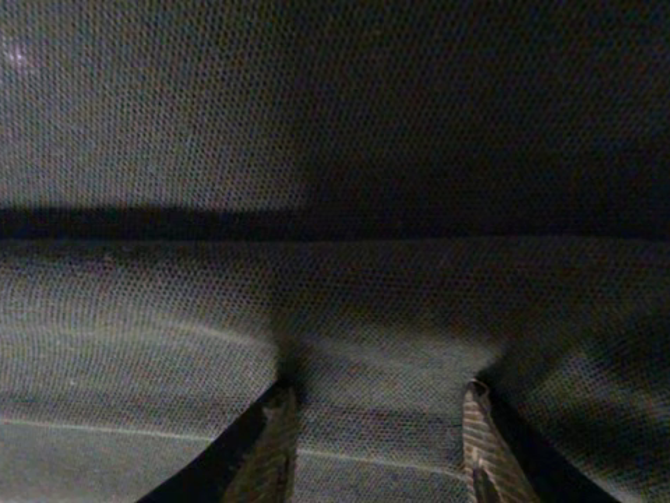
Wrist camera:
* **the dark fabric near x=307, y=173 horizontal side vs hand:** left
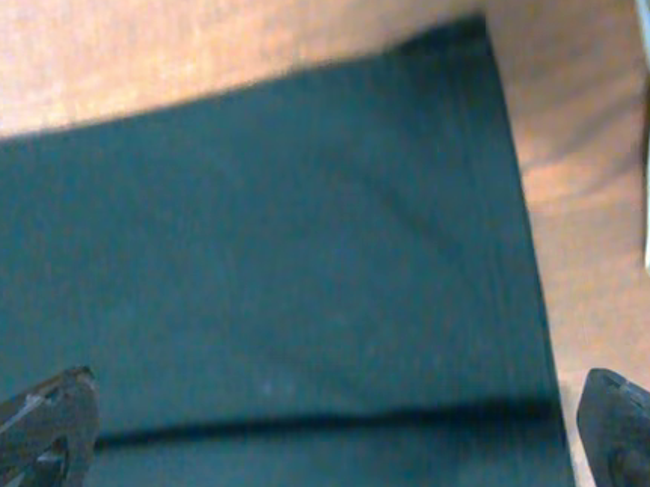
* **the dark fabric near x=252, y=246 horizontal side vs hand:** left
